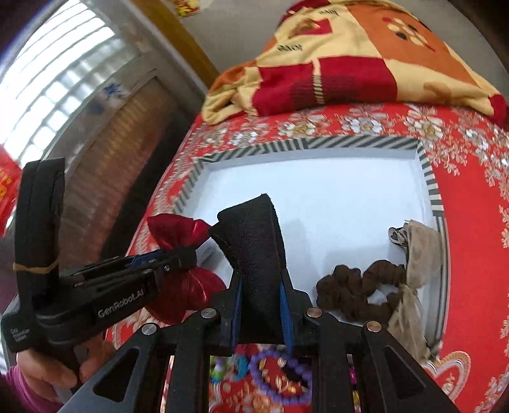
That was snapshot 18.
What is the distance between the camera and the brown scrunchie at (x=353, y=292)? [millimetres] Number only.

138

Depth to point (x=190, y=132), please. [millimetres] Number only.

482

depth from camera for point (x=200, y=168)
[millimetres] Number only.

315

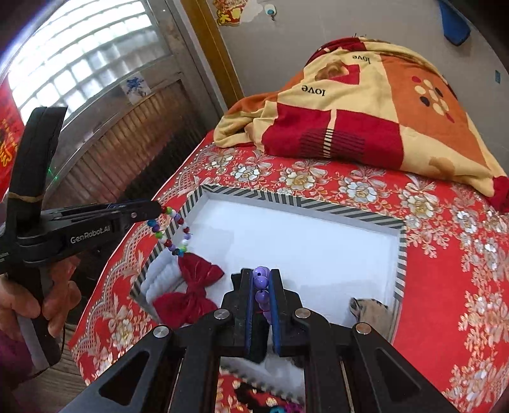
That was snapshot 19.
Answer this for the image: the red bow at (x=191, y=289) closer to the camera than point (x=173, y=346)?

no

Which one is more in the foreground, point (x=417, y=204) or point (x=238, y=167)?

point (x=417, y=204)

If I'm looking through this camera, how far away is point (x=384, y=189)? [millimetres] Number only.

271

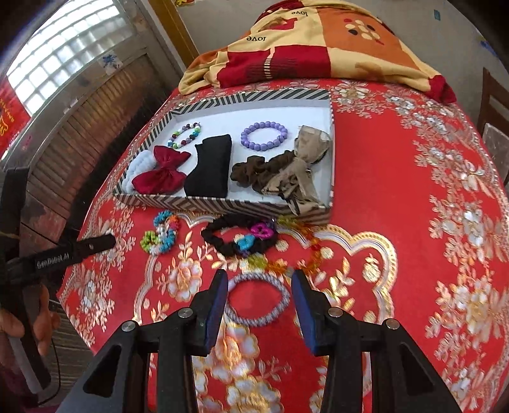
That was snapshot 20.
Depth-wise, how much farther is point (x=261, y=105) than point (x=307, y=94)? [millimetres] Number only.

43

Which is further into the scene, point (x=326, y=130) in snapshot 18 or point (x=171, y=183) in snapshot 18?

point (x=171, y=183) in snapshot 18

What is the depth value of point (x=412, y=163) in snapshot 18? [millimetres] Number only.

176

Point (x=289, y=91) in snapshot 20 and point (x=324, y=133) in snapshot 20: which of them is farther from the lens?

point (x=289, y=91) in snapshot 20

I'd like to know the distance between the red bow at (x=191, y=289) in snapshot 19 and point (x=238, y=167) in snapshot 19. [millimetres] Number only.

262

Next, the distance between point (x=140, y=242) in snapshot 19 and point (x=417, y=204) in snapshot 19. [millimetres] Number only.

515

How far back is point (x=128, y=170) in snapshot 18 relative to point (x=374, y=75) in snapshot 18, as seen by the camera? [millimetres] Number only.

236

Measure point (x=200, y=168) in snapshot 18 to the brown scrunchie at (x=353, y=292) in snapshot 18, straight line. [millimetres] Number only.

288

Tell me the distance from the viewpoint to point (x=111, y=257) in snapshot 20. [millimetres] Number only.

253

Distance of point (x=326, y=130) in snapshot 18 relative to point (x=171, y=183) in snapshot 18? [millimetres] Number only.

322

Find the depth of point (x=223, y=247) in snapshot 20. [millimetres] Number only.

199

